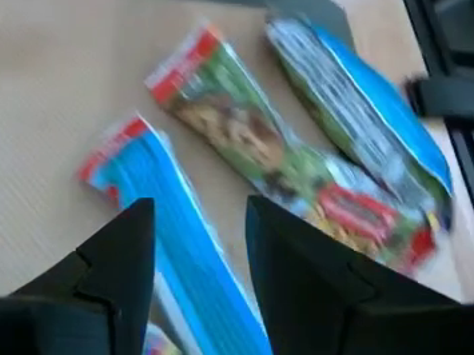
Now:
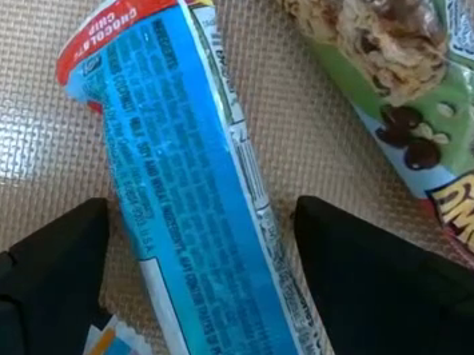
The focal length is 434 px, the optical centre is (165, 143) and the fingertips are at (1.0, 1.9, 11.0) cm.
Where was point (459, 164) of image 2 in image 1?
[310, 198]
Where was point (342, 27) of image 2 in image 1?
[233, 136]
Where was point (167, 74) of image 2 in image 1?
[151, 163]
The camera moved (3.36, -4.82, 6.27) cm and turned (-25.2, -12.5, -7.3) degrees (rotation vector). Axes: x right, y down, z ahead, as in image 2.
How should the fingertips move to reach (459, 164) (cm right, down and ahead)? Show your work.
Match in image 1: (310, 198)
Lens distortion: small
Corrected for the turn = (310, 198) rotated by (25.2, 12.5, 7.3) degrees = (438, 25)
Parallax in y = 25 - 164 = -139 px
Pixels from centre = 25 - 143 = -118 px
Depth = (focal length * move down - pixels from centre * move ahead) / parallax = (434 * (-4.82) - (-118) * 6.27) / (-139) = (-2091.88 - (-739.86)) / (-139) = -1352.02 / (-139) = 9.7 cm
Right of the camera = (x - centre x) * depth / focal length = (459 - 165) * 9.7 / 434 = 6.6 cm
Down from the camera = (y - centre y) * depth / focal length = (164 - 143) * 9.7 / 434 = 0.5 cm
From the fingertips = (right, down, depth) - fingertips = (6.6, 0.5, 9.7) - (1.0, 1.9, 11.0) = (5.6, -1.4, -1.3) cm
If I closed now, would that point be between the fingertips? no
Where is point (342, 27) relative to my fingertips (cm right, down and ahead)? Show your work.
Match in image 1: (233, 136)
Lens distortion: small
Corrected for the turn = (233, 136) rotated by (25.2, 12.5, 7.3) degrees = (365, -60)
Parallax in y = -60 - 27 = -87 px
Pixels from centre = -60 - 143 = -203 px
Depth = (focal length * move down - pixels from centre * move ahead) / parallax = (434 * (-4.82) - (-203) * 6.27) / (-87) = (-2091.88 - (-1272.81)) / (-87) = -819.07 / (-87) = 9.4 cm
Right of the camera = (x - centre x) * depth / focal length = (342 - 165) * 9.4 / 434 = 3.8 cm
Down from the camera = (y - centre y) * depth / focal length = (27 - 143) * 9.4 / 434 = -2.5 cm
From the fingertips = (right, down, depth) - fingertips = (3.8, -2.5, 9.4) - (1.0, 1.9, 11.0) = (2.8, -4.4, -1.6) cm
If I closed now, would that point be between the fingertips? no
